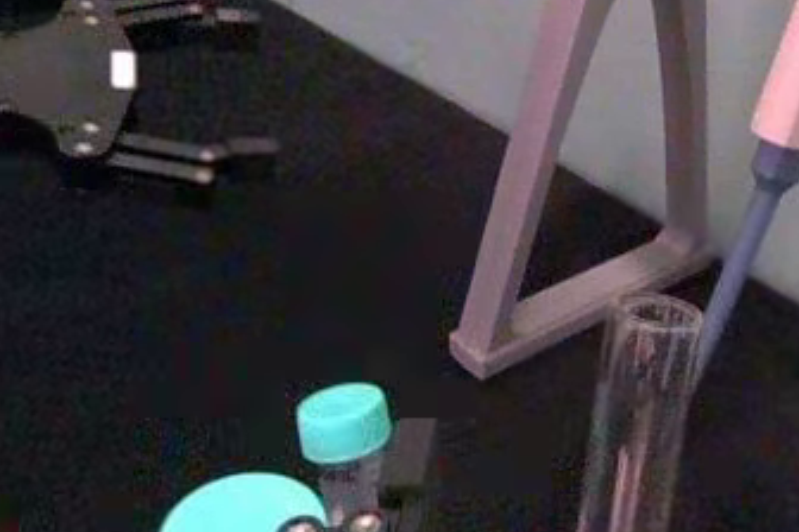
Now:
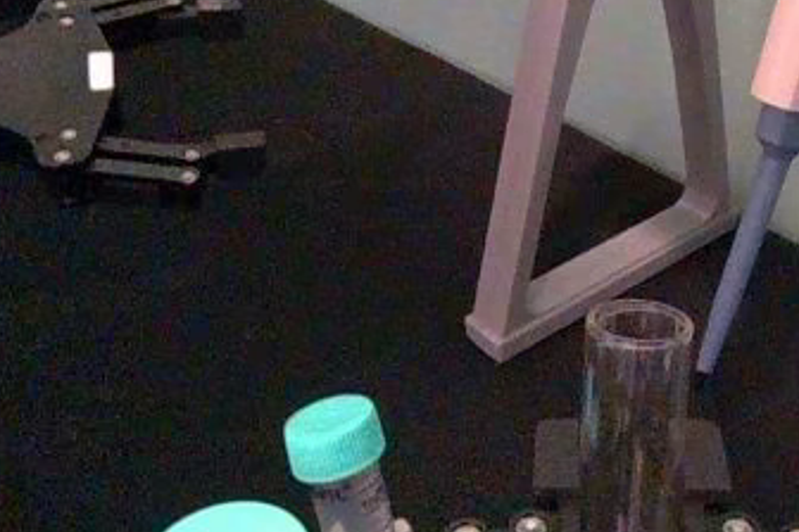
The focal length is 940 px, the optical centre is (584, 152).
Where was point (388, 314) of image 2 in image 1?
[374, 328]
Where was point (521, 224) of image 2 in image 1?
[514, 246]
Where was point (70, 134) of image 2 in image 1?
[91, 127]
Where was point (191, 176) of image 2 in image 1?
[205, 177]
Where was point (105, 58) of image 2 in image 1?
[128, 58]
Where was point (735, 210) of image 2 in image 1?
[711, 247]
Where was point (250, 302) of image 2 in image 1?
[238, 309]
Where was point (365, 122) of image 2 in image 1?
[353, 143]
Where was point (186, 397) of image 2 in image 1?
[173, 397]
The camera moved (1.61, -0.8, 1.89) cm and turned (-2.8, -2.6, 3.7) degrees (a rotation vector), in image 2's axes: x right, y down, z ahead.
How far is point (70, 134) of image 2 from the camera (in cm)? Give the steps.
In image 1: (91, 127)
Lens distortion: small
Corrected for the turn = (91, 127) rotated by (2.8, 2.6, -3.7) degrees = (141, 112)
Shift in x = 141 - 70 = 71 px
Pixels from centre = 141 - 584 = -443 px
Depth = (focal length · move right - pixels from centre · move ahead) / shift = (940 · 1.61 - (-443) · 1.89) / 71 = (1513.4 - (-837.27)) / 71 = 2350.67 / 71 = 33.1 cm
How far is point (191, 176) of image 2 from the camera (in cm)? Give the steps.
In image 1: (205, 177)
Lens distortion: small
Corrected for the turn = (205, 177) rotated by (2.8, 2.6, -3.7) degrees = (255, 154)
Shift in x = 255 - 191 = 64 px
Pixels from centre = 255 - 584 = -329 px
Depth = (focal length · move right - pixels from centre · move ahead) / shift = (940 · 1.61 - (-329) · 1.89) / 64 = (1513.4 - (-621.81)) / 64 = 2135.21 / 64 = 33.4 cm
